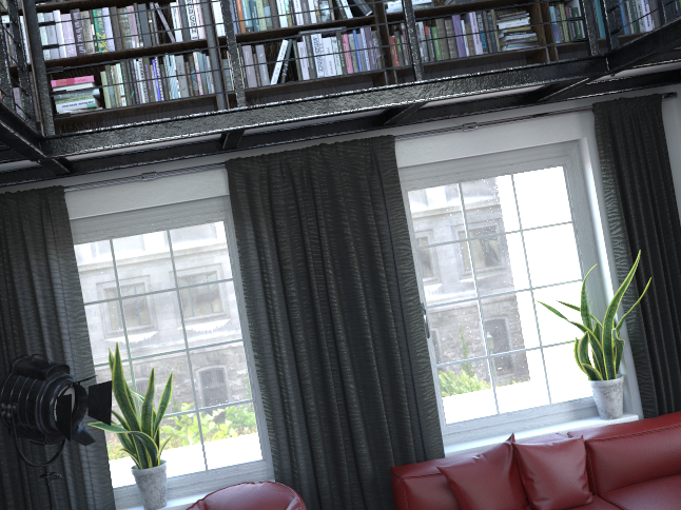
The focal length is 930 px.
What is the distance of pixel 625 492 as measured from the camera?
4863mm

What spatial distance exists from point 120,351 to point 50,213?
863mm

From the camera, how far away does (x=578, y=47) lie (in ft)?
17.3

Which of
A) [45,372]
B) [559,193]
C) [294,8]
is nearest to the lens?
[45,372]

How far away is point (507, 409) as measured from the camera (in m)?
5.48

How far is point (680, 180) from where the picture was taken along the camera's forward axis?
18.1 ft

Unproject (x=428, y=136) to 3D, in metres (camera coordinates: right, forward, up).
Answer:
(0.49, 5.26, 0.67)

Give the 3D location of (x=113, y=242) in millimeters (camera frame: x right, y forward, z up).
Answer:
(-1256, 5105, 67)

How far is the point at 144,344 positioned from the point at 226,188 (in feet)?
3.20

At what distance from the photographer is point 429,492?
4.82 m

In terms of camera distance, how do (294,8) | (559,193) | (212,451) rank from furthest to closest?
1. (559,193)
2. (212,451)
3. (294,8)

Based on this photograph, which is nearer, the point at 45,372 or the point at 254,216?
the point at 45,372

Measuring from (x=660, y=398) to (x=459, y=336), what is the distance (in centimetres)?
116

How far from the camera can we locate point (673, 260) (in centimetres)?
537

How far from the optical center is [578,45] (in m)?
5.19

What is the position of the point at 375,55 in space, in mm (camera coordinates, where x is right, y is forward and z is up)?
(186, 4935, 1059)

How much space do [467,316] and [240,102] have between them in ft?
6.66

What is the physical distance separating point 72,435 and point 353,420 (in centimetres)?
156

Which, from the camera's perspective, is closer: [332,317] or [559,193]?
[332,317]

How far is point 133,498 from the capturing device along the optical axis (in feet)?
16.8

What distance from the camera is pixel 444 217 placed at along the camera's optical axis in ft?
17.8

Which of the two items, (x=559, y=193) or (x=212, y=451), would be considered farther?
(x=559, y=193)

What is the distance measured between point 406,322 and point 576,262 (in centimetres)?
116
